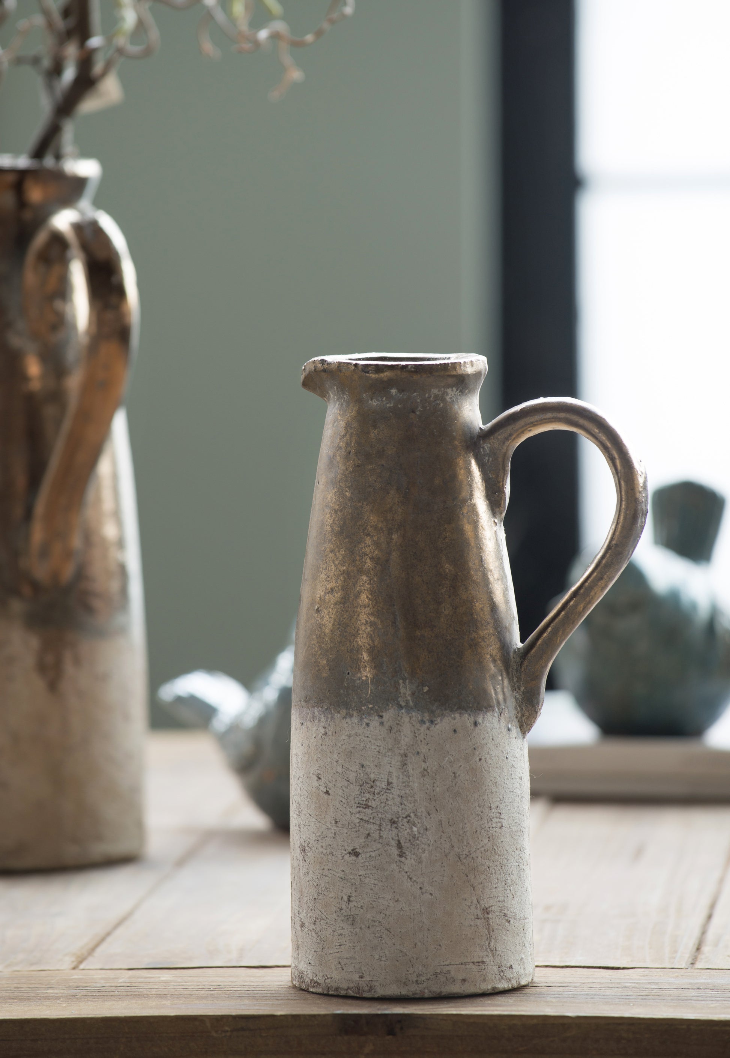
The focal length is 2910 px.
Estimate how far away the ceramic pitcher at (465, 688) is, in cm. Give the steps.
Edge pixels: (473, 352), (452, 995)
True size ≈ 33.4 cm
Size in pixels = √((473 - 452)² + (995 - 352)²) = 643 px
Depth = focal length · true size / size in pixels = 2910 · 33.4 / 643 = 151.2 cm
